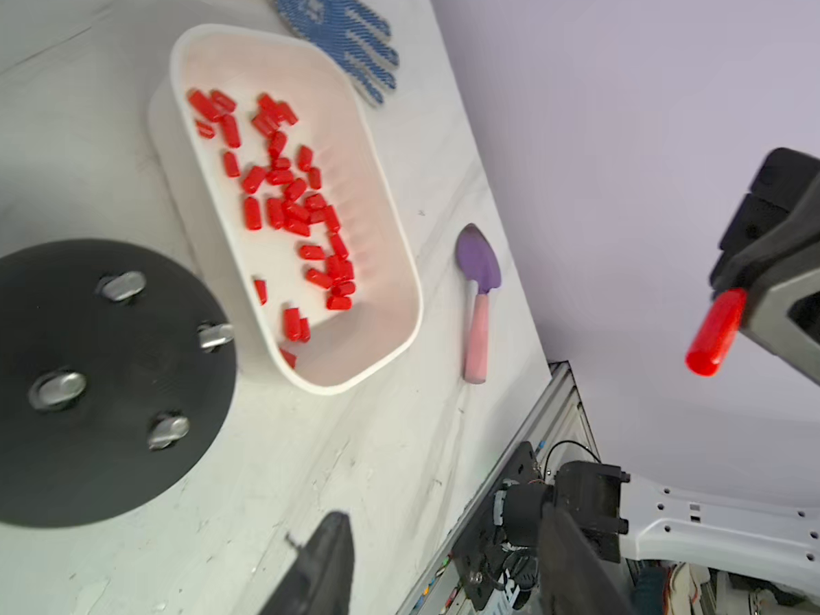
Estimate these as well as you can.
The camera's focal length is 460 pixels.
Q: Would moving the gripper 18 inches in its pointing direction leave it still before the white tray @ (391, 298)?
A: No.
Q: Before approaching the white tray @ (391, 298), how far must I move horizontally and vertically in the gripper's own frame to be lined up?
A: 2.3 inches to the left, 4.8 inches down.
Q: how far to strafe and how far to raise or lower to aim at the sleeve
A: 2.9 inches to the right, 0.6 inches up.
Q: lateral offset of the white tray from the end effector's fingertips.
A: 2.3 inches to the left.
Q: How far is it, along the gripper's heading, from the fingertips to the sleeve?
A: 1.8 inches.
